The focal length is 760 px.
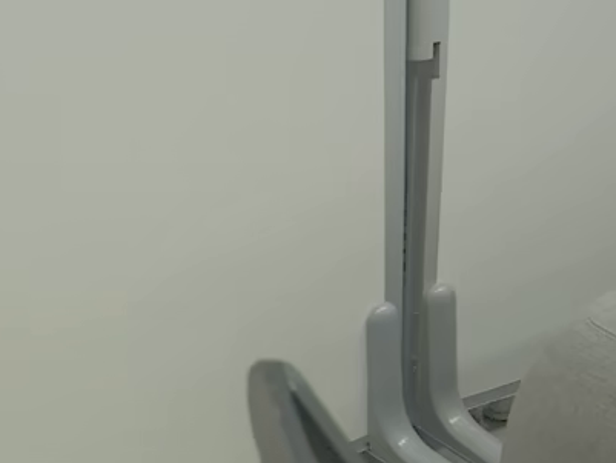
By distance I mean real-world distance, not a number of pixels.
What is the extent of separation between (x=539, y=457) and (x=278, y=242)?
0.30 meters

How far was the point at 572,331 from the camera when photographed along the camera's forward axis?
0.62 meters

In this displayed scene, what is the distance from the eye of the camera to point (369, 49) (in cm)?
78.0

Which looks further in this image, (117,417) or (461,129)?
(461,129)

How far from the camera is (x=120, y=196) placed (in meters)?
0.66

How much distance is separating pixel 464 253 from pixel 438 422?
0.20 meters

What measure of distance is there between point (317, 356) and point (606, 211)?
43.4cm

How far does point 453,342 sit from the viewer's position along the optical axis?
0.94 m

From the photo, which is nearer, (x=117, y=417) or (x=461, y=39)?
(x=117, y=417)

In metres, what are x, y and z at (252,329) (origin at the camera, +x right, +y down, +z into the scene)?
(-0.055, 0.100, 0.778)

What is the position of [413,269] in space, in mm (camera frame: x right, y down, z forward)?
(115, 45, 895)

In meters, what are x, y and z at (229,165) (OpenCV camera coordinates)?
(-0.072, -0.061, 0.717)

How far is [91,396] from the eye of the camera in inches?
26.97

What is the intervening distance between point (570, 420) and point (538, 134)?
1.408 ft

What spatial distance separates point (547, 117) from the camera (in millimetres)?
940

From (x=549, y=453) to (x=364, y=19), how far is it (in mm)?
419

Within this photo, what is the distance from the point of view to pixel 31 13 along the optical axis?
0.58 meters

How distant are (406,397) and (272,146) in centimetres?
38.4

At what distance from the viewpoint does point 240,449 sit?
80.6 cm

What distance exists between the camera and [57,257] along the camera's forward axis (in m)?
0.64
